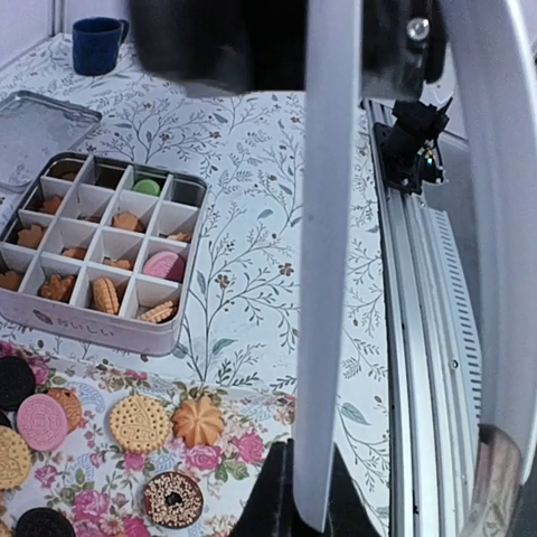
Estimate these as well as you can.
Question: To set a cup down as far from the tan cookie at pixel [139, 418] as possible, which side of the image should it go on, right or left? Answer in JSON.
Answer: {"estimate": "right"}

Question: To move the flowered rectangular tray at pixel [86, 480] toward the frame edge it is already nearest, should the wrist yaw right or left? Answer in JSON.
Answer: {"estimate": "right"}

